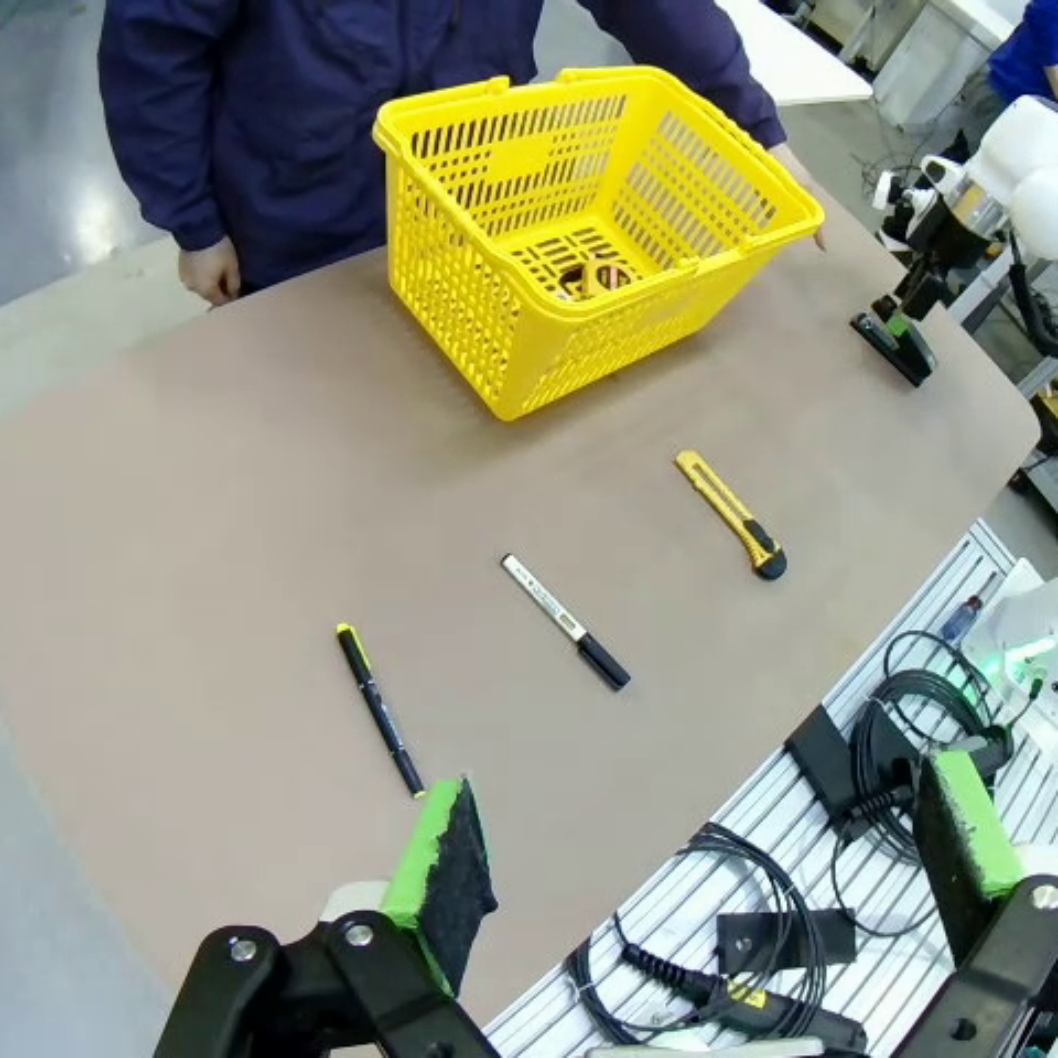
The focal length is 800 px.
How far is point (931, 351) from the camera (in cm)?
95.4
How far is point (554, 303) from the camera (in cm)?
51.4
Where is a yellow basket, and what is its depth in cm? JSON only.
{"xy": [609, 175], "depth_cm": 81.2}
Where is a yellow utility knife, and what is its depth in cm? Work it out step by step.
Position in the image: (770, 563)
Edge pixels: (687, 450), (779, 576)
Apparent size = sqrt((779 - 687)^2 + (576 - 450)^2) = 156 px
Real size ≈ 14.5 cm
Distance = focal length * real size / apparent size = 800 * 14.5 / 156 = 74.4 cm
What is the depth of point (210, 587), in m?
0.518
